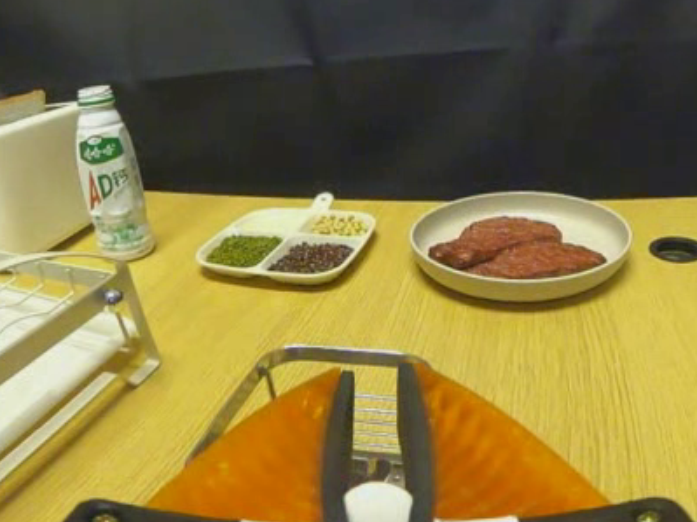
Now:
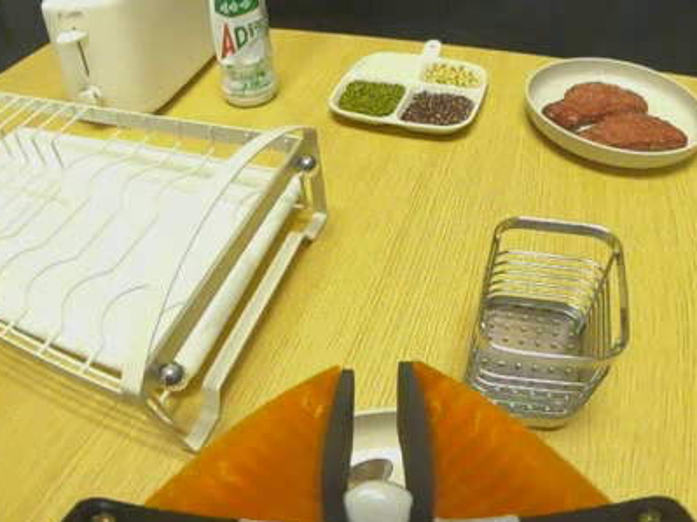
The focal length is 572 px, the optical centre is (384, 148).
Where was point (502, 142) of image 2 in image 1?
[381, 288]
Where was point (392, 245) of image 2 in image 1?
[222, 397]
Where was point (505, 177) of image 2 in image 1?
[378, 324]
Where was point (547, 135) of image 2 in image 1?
[432, 275]
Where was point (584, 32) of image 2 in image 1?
[505, 172]
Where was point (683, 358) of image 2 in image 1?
hidden
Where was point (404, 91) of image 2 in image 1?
[280, 243]
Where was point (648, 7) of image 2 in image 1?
[573, 134]
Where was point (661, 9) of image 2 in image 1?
[587, 133]
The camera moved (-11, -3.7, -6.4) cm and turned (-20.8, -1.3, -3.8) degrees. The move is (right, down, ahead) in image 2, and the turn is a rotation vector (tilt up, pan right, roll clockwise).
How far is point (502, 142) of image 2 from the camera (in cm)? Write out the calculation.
In image 1: (381, 288)
Lens distortion: too large to triangulate
Depth: about 56.6 cm
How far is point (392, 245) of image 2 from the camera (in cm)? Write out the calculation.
In image 1: (222, 397)
Lens distortion: too large to triangulate
Depth: about 43.5 cm
